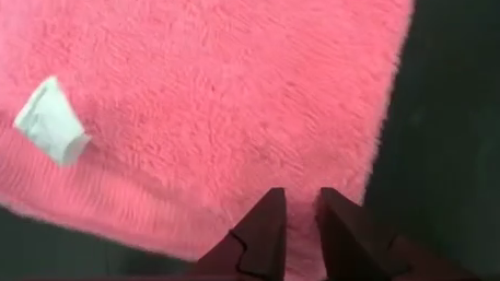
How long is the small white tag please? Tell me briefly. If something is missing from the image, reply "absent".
24 millimetres end to end.

